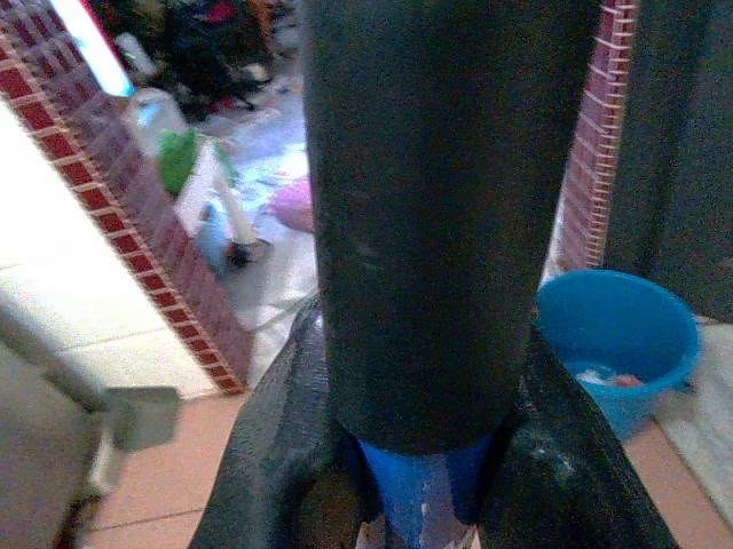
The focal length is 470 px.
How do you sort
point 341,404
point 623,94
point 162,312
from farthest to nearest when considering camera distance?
1. point 162,312
2. point 623,94
3. point 341,404

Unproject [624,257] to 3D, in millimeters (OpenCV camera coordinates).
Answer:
(557, -26, 998)

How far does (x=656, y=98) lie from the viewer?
78.2 cm

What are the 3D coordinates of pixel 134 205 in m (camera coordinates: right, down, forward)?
(-0.430, -0.120, 0.856)

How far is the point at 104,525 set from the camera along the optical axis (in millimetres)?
980

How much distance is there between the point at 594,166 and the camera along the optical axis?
89.2 cm

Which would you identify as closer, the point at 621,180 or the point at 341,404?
the point at 341,404

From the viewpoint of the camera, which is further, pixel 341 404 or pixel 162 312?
pixel 162 312

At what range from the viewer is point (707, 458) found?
81.6 cm

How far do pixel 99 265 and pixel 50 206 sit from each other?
0.139m

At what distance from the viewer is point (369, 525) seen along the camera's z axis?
7.4cm

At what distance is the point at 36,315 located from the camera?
96.7cm

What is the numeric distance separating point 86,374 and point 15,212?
1.464 ft

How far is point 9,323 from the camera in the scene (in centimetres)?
95.0

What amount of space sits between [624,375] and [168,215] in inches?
38.55

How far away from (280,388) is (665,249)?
3.589 ft

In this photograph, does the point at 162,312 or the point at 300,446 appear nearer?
the point at 300,446

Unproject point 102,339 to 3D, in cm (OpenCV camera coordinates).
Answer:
(-58.3, 15.3, 102.1)

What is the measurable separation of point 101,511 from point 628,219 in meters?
1.274

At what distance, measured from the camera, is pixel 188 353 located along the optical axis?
106.2 cm

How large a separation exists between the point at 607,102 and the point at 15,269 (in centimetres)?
113.5

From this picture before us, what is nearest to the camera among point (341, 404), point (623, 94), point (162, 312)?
point (341, 404)

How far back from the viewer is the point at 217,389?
3.746ft
